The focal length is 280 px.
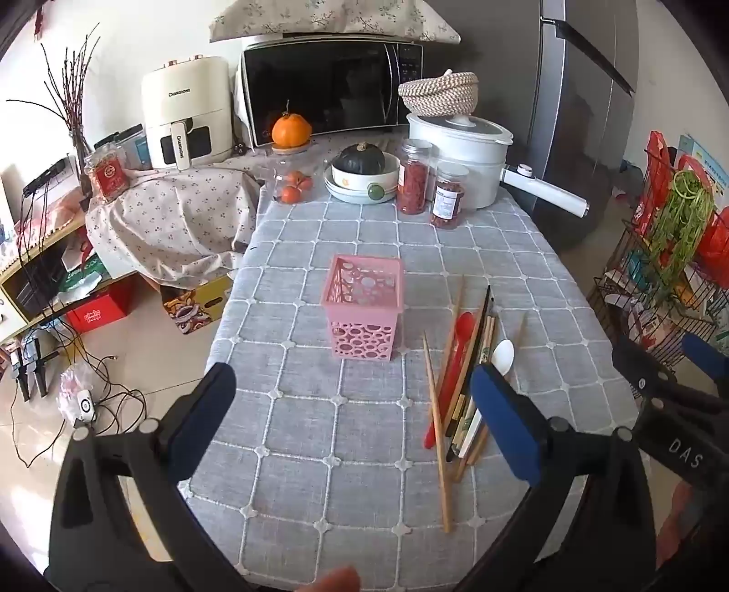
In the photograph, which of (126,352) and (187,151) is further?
(126,352)

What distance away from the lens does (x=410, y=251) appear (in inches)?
18.25

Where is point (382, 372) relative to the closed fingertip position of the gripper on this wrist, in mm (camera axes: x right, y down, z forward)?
(35, 63, 179)

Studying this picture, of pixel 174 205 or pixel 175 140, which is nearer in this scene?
pixel 175 140

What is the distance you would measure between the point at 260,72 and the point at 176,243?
0.455 m

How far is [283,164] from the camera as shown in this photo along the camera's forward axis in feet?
1.738

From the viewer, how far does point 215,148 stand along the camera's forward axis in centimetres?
56.8

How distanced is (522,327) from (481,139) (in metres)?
0.335

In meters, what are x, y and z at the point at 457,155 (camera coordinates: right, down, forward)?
(0.196, -0.246, 0.457)

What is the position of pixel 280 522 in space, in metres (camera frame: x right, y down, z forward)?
(-0.067, 0.221, 0.187)

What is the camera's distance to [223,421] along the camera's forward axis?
262mm

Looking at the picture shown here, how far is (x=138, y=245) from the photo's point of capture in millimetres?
553

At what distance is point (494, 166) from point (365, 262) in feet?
1.257

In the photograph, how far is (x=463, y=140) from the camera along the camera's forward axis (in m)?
0.434

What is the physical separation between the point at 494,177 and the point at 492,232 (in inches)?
4.74

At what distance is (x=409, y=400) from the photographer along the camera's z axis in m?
0.283

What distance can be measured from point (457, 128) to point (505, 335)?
397mm

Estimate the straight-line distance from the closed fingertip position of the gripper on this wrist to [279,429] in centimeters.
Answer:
18.9

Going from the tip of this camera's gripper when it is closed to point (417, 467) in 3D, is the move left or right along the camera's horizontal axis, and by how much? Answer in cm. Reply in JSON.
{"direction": "right", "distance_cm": 6.4}

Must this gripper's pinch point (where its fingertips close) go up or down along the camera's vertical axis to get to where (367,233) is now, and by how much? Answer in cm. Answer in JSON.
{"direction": "up", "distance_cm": 13.0}

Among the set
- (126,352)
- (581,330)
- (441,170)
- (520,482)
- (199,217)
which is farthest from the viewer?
(126,352)

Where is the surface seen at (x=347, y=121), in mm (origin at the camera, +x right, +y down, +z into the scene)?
(-11, -407, 609)

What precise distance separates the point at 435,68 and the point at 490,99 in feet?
0.828

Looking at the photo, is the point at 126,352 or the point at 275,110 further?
the point at 126,352

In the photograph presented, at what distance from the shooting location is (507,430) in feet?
0.241

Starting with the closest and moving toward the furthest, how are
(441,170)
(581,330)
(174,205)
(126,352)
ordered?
1. (581,330)
2. (441,170)
3. (174,205)
4. (126,352)

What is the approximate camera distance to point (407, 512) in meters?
0.194
